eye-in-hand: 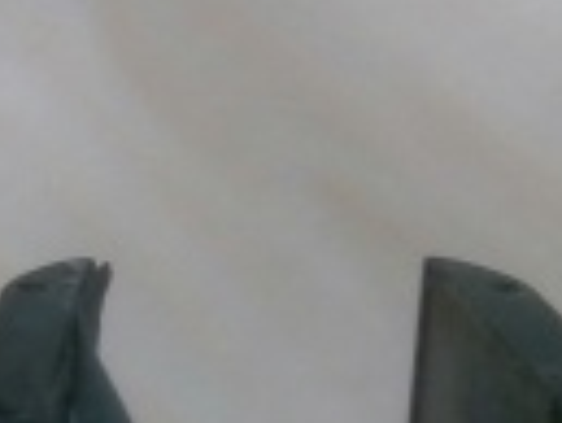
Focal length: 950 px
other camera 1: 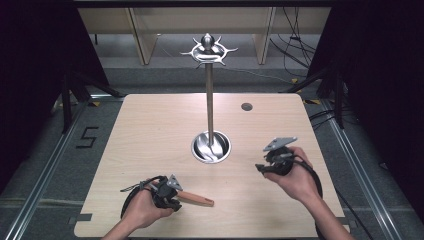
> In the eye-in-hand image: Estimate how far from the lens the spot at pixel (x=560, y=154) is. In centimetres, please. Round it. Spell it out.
twenty-four centimetres
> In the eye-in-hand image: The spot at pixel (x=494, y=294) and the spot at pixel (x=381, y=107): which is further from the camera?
the spot at pixel (x=381, y=107)
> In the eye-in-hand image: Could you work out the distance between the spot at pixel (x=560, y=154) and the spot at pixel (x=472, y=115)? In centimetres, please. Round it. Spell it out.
two centimetres
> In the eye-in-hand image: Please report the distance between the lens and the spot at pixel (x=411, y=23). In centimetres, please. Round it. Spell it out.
twenty-four centimetres
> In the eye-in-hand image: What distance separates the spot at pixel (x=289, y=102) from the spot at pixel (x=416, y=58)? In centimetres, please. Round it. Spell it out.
three centimetres
